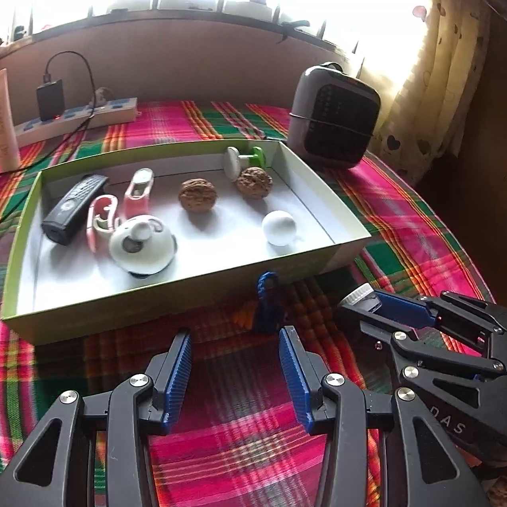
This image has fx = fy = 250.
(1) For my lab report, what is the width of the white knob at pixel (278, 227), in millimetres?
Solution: My estimate is 24 millimetres.
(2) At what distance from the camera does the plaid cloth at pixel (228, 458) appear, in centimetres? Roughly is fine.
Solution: Looks like 10 centimetres.
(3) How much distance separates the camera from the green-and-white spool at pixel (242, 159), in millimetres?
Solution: Depth: 208 millimetres.
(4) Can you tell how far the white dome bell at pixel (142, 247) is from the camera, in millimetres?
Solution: That's 140 millimetres.
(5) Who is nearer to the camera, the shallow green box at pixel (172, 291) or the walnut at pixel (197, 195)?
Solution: It's the shallow green box.
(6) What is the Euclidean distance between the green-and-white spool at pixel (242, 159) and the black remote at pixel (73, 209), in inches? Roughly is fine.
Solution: Around 6 inches, point to point.
